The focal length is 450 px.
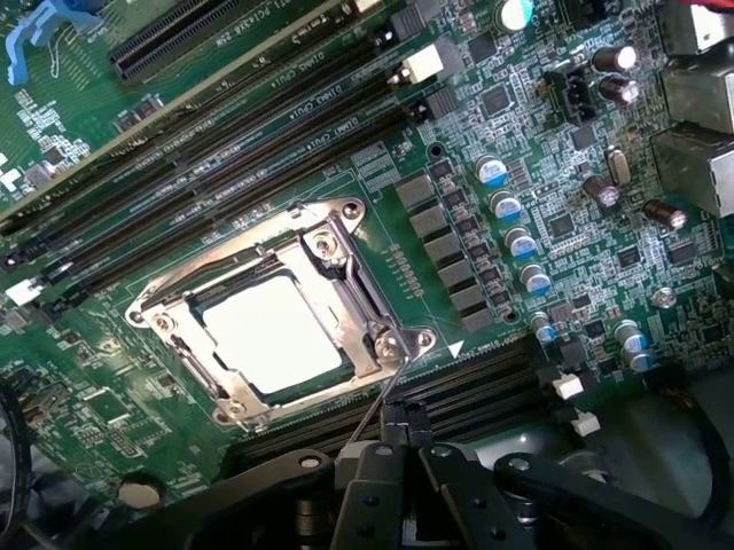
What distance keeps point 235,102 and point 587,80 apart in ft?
0.322

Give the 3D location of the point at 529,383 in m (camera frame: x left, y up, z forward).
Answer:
(-0.061, -0.039, 0.170)

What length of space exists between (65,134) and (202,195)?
4.7cm

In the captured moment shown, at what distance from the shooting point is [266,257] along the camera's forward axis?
0.152 m

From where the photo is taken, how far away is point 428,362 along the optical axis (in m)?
0.174

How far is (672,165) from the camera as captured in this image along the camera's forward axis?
0.126 meters

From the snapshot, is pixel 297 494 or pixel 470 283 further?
pixel 470 283

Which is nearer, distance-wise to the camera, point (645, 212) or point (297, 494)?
point (297, 494)

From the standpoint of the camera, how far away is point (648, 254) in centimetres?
14.9

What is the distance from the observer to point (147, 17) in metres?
0.125

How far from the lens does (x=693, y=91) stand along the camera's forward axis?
114 millimetres

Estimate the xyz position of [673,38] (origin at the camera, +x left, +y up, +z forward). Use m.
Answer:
(-0.080, 0.063, 0.116)

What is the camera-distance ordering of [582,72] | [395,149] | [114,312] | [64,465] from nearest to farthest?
[582,72] < [395,149] < [114,312] < [64,465]

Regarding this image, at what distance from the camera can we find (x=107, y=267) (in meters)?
0.161

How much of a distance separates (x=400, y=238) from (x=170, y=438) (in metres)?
0.141

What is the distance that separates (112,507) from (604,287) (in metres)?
0.251

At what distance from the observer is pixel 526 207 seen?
0.471ft
